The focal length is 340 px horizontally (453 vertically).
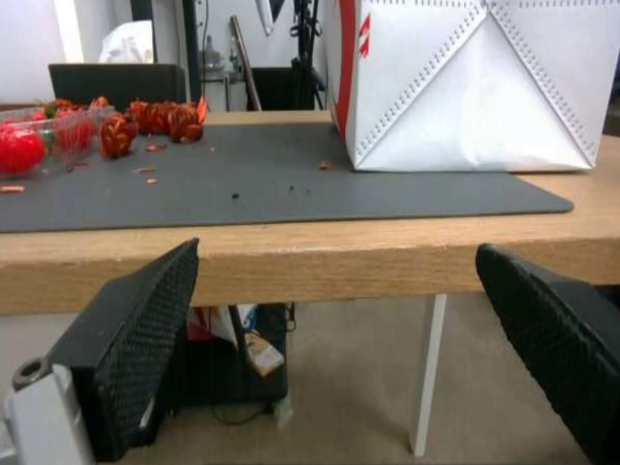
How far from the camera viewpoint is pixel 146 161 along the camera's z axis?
32.1cm

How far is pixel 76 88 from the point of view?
0.64 meters

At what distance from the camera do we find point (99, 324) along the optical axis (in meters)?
0.08

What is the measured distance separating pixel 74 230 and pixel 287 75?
2.68 meters

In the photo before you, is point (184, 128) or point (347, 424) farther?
point (347, 424)

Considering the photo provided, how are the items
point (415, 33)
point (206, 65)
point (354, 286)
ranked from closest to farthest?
point (354, 286) → point (415, 33) → point (206, 65)

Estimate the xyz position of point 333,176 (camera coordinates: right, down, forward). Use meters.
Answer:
(0.018, -0.033, 0.260)

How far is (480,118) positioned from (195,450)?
3.427 feet

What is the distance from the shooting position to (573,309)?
0.268 ft

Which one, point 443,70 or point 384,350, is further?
point 384,350

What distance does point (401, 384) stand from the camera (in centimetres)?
123.4

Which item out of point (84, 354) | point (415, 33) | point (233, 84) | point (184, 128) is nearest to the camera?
point (84, 354)

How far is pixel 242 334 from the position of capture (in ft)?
3.83

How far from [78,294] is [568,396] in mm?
188

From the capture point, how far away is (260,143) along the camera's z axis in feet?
1.29

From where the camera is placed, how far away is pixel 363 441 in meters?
1.04

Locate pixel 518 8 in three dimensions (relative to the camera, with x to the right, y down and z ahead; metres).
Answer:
(0.154, -0.125, 0.246)

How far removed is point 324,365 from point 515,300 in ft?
4.17

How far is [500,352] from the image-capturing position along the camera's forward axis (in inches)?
53.99

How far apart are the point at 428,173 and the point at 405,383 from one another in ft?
3.65

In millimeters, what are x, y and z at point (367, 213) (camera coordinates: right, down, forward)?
(32, -8, 190)

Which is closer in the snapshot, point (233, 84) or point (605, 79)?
point (605, 79)

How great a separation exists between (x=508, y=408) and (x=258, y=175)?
1232mm
